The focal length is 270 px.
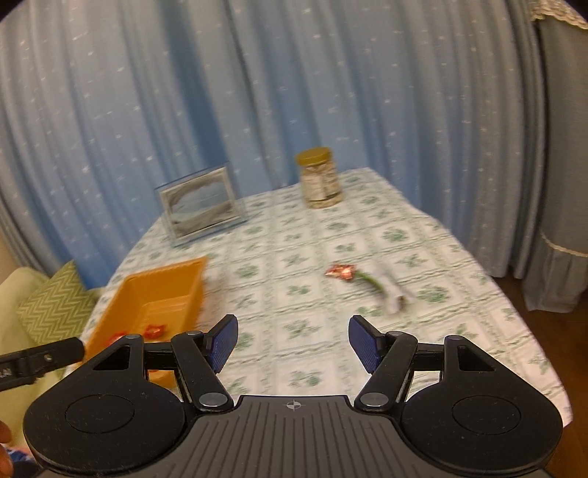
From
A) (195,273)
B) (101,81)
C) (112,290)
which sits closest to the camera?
(195,273)

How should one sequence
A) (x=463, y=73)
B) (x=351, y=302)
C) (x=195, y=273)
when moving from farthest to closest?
(x=463, y=73) > (x=195, y=273) > (x=351, y=302)

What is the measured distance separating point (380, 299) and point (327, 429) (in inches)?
14.75

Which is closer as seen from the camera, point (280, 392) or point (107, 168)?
point (280, 392)

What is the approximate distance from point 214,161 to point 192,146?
0.105 meters

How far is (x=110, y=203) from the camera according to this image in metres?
0.933

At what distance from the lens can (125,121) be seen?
770 millimetres

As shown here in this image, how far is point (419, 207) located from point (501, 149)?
19.83 inches

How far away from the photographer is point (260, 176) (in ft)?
2.960

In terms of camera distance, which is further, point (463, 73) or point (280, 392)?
point (463, 73)

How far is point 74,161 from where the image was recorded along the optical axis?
797 millimetres

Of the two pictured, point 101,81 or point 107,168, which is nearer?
point 101,81

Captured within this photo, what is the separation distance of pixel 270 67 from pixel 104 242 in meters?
1.008

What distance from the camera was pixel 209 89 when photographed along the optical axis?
72.0cm

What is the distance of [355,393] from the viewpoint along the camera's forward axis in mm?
284

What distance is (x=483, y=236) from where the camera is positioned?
117.2 cm

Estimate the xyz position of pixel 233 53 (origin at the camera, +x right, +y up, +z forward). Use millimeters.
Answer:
(-186, 625, 673)

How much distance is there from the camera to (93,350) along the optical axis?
0.364 metres

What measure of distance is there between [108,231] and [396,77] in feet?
4.241

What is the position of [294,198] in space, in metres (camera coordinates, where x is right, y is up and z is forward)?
(0.005, 0.166, 0.804)

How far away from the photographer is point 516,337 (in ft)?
0.846

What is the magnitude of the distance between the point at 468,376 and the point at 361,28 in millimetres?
1050

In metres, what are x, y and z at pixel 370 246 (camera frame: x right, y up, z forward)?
(0.148, 0.016, 0.514)
